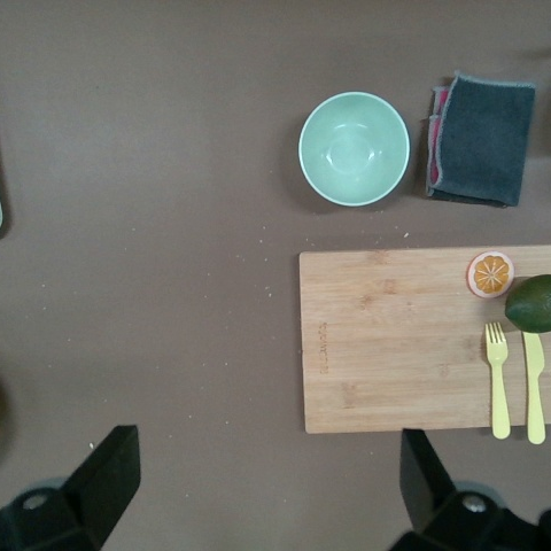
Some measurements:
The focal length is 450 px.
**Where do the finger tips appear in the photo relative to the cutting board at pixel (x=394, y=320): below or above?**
below

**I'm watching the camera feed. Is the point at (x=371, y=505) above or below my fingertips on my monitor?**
below

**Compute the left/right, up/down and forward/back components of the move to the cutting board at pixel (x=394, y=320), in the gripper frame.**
5.0 in right, 1.5 in down and 15.2 in forward

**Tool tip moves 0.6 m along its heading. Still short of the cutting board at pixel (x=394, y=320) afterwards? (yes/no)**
no

